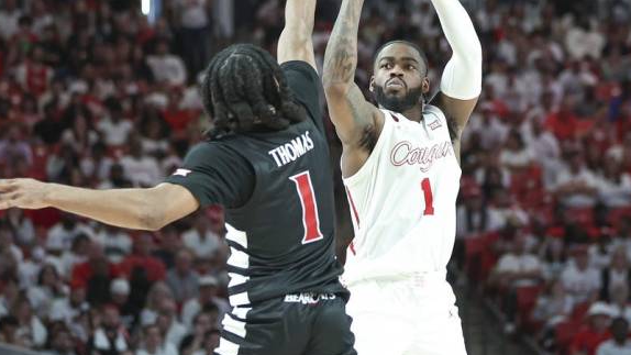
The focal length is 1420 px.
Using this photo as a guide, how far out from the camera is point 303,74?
528 centimetres

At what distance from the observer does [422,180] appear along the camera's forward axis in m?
6.32

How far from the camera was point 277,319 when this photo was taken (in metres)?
4.91

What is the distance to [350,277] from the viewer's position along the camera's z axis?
6303 millimetres

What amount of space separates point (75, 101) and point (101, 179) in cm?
171

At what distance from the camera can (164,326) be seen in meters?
12.8

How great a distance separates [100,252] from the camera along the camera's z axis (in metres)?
13.8

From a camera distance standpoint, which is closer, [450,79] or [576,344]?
[450,79]

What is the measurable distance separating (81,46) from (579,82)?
22.6 ft

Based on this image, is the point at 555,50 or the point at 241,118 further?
the point at 555,50

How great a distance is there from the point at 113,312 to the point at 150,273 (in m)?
1.20

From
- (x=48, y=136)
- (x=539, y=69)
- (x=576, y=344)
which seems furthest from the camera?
(x=539, y=69)

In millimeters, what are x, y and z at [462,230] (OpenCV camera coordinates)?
(1655, 595, 15990)

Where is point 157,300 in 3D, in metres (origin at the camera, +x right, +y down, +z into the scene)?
(-1.46, 1.14, 13.23)

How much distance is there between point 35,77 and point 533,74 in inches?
272

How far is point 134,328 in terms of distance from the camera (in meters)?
13.3

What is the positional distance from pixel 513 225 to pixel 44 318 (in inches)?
217

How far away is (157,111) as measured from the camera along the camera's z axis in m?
17.5

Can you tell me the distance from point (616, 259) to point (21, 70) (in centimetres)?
784

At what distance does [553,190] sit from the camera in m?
17.1

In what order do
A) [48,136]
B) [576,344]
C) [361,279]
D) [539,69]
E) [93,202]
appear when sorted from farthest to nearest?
1. [539,69]
2. [48,136]
3. [576,344]
4. [361,279]
5. [93,202]

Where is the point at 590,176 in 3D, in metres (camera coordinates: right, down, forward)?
(3.36, -0.01, 17.25)
